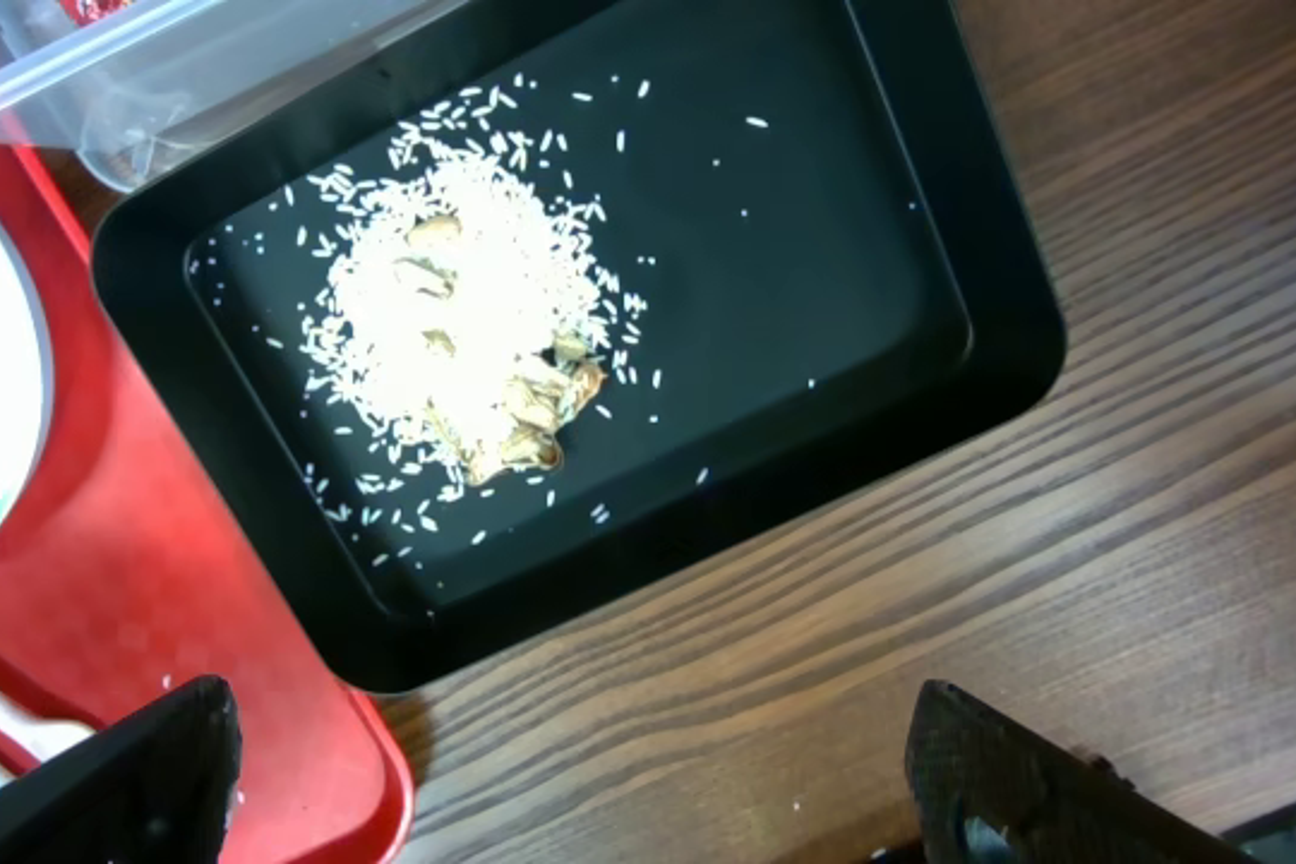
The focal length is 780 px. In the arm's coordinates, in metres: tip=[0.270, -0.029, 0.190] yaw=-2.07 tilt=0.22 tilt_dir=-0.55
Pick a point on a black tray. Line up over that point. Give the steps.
Black tray: at (853, 325)
Where the gripper would land: (568, 418)
Error right in the image ≈ 0.102 m
Error up in the image ≈ 0.033 m
Image right, in the arm's axes = (cos(yaw), sin(yaw)) = (cos(-2.07), sin(-2.07)) = (-0.479, -0.878)
Image up, in the arm's axes = (-sin(yaw), cos(yaw)) = (0.878, -0.479)
Move = error right × image right + error up × image up = 0.102 × (-0.479, -0.878) + 0.033 × (0.878, -0.479) = (-0.020, -0.105) m
Target = tip + move = (0.270, -0.029) + (-0.020, -0.105) = (0.250, -0.134) m
Length of the move = √((-0.020)² + (-0.105)²) = 0.107 m
Lined up already (within 0.02 m)? 0.107 ≥ 0.02, so no
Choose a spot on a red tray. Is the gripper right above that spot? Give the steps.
Red tray: at (111, 601)
Where the gripper would land: (568, 418)
Error right in the image ≈ -0.181 m
Error up in the image ≈ -0.077 m
Image right, in the arm's axes = (cos(yaw), sin(yaw)) = (cos(-2.07), sin(-2.07)) = (-0.479, -0.878)
Image up, in the arm's axes = (-sin(yaw), cos(yaw)) = (0.878, -0.479)
Move = error right × image right + error up × image up = -0.181 × (-0.479, -0.878) + (-0.077) × (0.878, -0.479) = (0.019, 0.196) m
Target = tip + move = (0.270, -0.029) + (0.019, 0.196) = (0.289, 0.167) m
Length of the move = √(0.019² + 0.196²) = 0.197 m
Lined up (within 0.02 m)? 0.197 ≥ 0.02, so no
